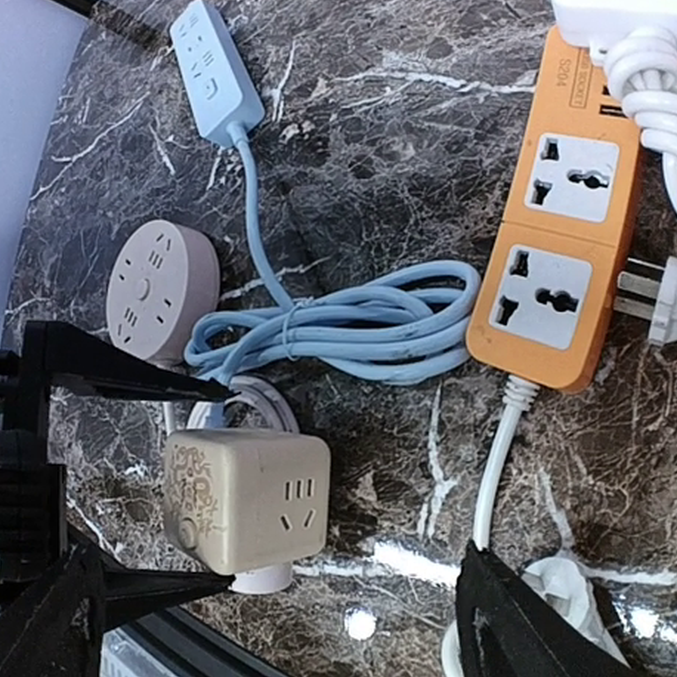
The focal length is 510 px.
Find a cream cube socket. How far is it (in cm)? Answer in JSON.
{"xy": [244, 490], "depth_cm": 18.9}
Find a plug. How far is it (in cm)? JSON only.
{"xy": [222, 93], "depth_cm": 32.6}
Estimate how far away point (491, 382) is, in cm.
21.0
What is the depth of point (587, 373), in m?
0.166
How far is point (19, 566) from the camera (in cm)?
14.9
